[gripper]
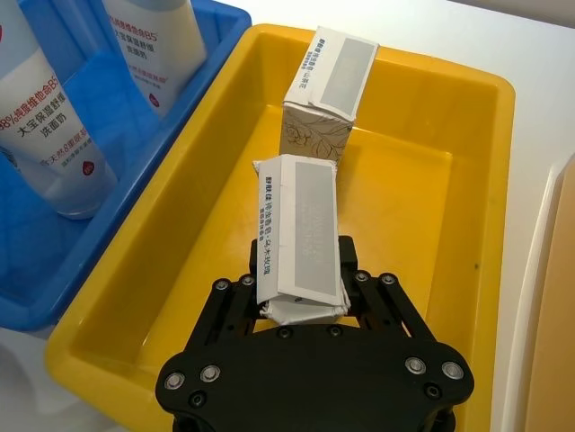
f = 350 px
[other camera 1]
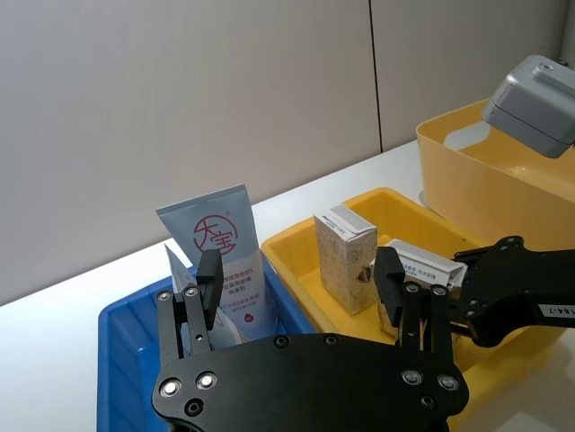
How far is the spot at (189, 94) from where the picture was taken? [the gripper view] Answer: ~219 mm.
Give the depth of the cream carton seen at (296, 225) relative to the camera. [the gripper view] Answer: ~144 mm.
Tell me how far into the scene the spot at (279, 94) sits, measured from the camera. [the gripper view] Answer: ~281 mm.
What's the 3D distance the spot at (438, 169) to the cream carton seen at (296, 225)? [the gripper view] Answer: ~166 mm.
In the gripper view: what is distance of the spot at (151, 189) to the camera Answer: ~185 mm.
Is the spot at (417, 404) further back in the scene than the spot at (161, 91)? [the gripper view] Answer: No.
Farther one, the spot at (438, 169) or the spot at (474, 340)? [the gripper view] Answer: The spot at (438, 169).
